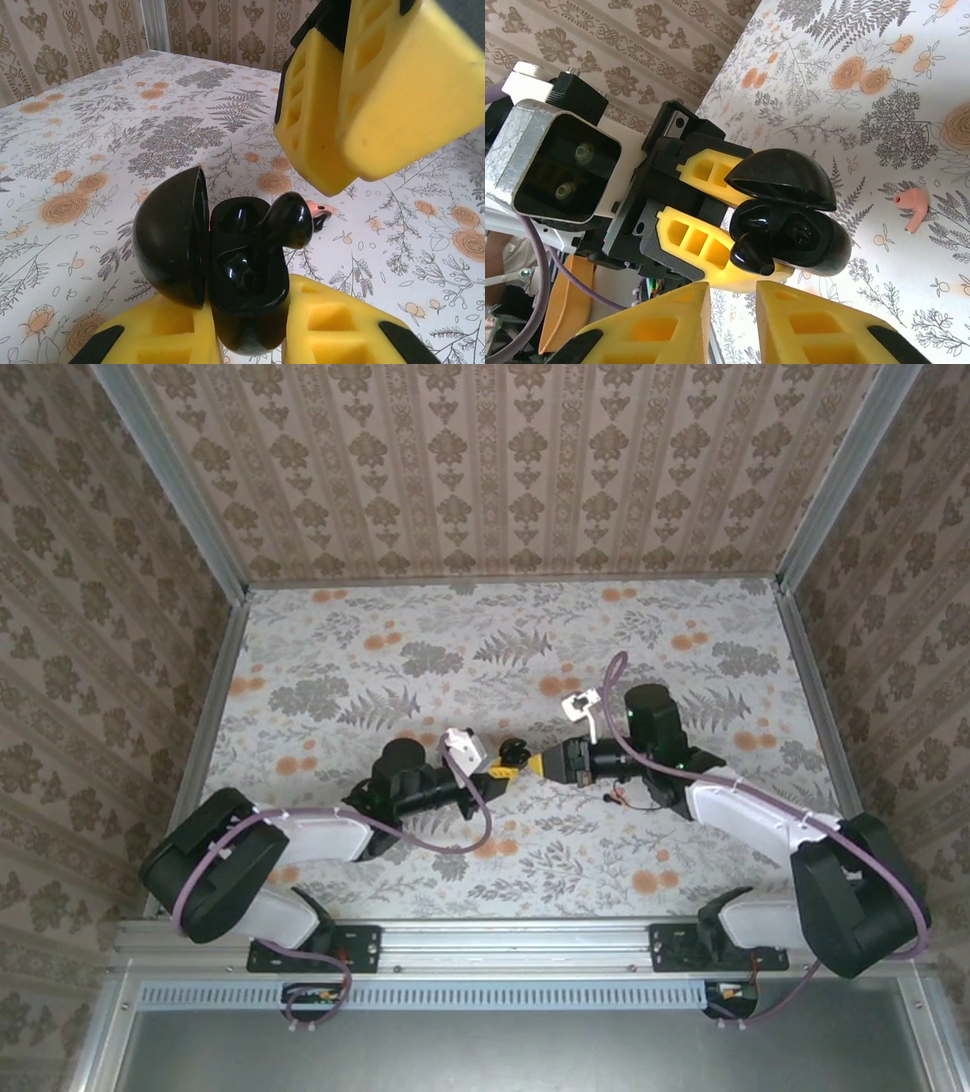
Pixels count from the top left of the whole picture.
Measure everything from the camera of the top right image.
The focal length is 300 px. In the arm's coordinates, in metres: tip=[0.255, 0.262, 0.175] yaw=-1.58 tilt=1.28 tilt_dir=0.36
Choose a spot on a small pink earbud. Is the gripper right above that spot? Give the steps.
Small pink earbud: pixel (909, 206)
Where the gripper would land: (941, 346)
Error right in the picture ≈ 0.021 m (measured in the arm's xy plane; from this camera angle, the point appears left of the landing spot)
Error up in the picture ≈ 0.083 m
Picture right, in the arm's axes = (cos(yaw), sin(yaw)) = (cos(-1.58), sin(-1.58)) = (-0.009, -1.000)
Picture up, in the arm's axes = (-sin(yaw), cos(yaw)) = (1.000, -0.009)
Move = error right × picture right + error up × picture up = 0.021 × (-0.009, -1.000) + 0.083 × (1.000, -0.009) = (0.083, -0.022) m
Target = tip + move = (0.255, 0.262) + (0.083, -0.022) = (0.338, 0.240) m
Distance to move = √(0.083² + (-0.022)²) = 0.086 m
Lined up (within 0.02 m)? 0.086 ≥ 0.02, so no
